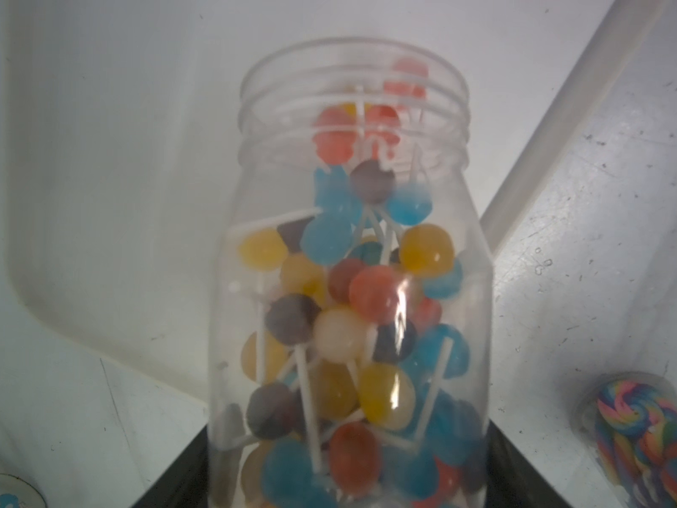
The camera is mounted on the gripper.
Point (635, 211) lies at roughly 12.1 centimeters from the camera.
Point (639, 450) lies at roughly 12.5 centimeters from the camera.
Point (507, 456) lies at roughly 6.9 centimeters from the camera.
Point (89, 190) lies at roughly 14.3 centimeters from the camera.
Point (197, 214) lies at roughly 14.0 centimeters from the camera.
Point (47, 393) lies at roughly 20.4 centimeters from the camera.
